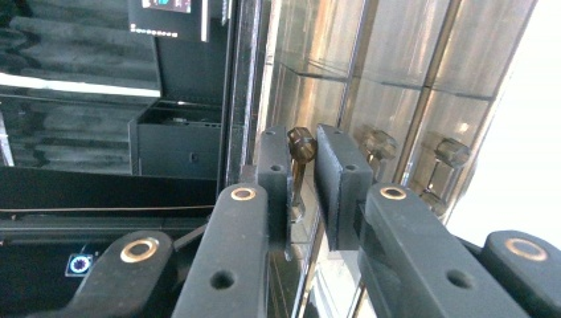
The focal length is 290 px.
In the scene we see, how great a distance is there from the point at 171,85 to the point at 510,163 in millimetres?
1659

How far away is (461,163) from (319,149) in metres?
0.064

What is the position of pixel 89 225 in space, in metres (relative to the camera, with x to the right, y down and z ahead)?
(-0.717, 0.255, 1.072)

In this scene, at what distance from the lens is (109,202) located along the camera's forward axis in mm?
1118

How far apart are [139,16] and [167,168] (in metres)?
0.698

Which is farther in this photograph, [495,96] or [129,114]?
[129,114]

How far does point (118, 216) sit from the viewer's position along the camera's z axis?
3.672ft

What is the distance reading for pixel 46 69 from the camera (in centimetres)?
163.8

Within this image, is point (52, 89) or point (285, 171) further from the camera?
point (52, 89)

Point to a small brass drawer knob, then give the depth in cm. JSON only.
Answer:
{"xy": [302, 138], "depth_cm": 12.1}

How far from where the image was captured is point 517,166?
113 millimetres

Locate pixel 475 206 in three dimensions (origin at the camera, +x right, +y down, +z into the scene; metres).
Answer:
(0.090, 0.022, 0.130)

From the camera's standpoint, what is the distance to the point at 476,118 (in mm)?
124

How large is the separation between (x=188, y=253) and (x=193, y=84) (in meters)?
1.618

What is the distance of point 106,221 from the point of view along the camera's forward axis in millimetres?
1095

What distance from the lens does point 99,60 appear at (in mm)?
1653

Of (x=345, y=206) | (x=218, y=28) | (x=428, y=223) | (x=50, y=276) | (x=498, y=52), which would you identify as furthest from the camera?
(x=218, y=28)

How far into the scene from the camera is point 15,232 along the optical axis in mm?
1016
